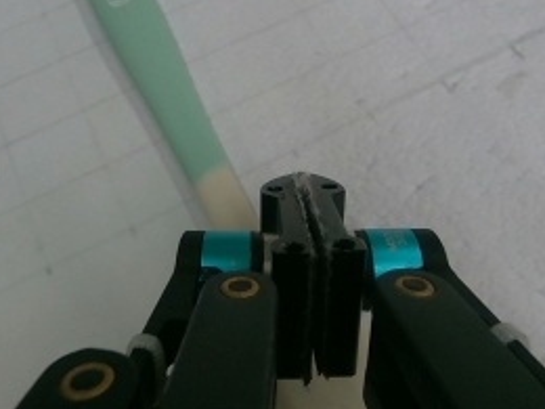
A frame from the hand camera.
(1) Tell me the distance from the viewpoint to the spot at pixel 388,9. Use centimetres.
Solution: Approximately 13.8 cm.
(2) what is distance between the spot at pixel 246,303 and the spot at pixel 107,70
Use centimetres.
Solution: Approximately 9.9 cm.
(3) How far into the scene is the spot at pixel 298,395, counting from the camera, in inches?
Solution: Approximately 4.2 in.
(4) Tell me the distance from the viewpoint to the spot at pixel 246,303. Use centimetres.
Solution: Approximately 6.5 cm.
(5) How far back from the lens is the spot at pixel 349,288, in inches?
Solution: Approximately 3.0 in.
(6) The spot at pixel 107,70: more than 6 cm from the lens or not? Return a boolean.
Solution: True
